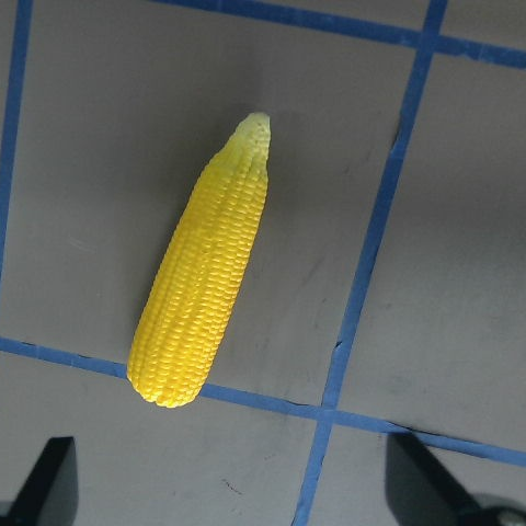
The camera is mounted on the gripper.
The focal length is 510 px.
At what distance from the camera does the yellow corn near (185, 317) appear? A rough figure will do. Don't use digits. Eleven inches.
Which direction, left or right, aligns the end effector with the yellow corn? Left.
